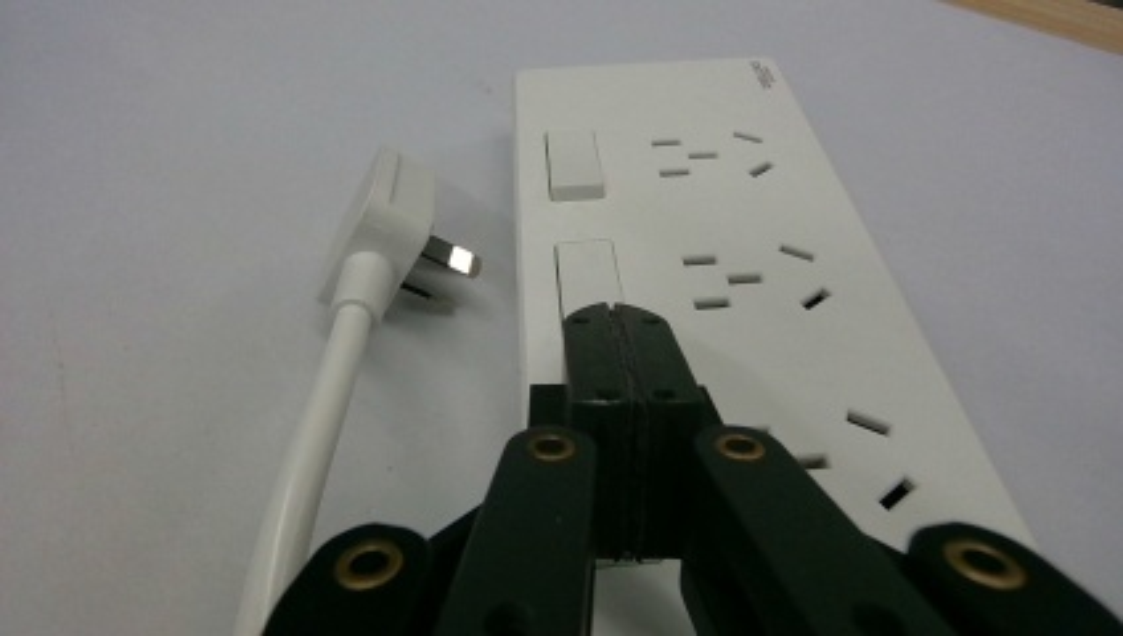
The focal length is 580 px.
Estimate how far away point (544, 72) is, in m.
0.183
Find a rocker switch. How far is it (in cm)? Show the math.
Position in the image: (591, 276)
Edge pixels: (556, 280), (617, 274)
Apparent size = √((617 - 556)² + (280 - 274)²) = 61 px
True size ≈ 1.4 cm
Depth = focal length × true size / apparent size = 580 × 1.4 / 61 = 13.3 cm
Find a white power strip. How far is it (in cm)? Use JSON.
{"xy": [740, 250], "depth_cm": 13.4}
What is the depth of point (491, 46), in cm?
24.0
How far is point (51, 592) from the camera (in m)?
0.116
